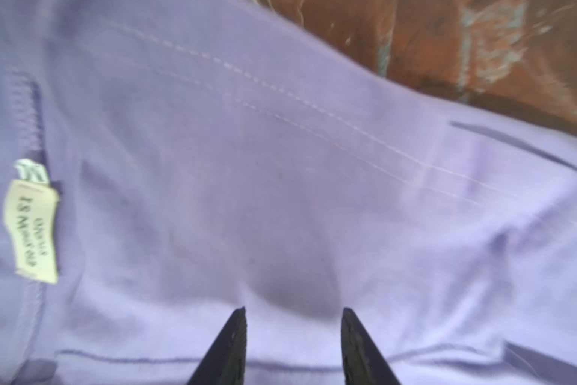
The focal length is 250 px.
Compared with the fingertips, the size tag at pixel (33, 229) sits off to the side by 10.0 cm to the left.
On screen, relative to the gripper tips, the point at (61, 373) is lower.
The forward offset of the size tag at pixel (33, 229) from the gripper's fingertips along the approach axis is 2.0 cm.
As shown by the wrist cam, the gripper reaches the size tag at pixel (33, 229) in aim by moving up.
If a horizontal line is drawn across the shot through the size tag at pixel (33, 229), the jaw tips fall below it.
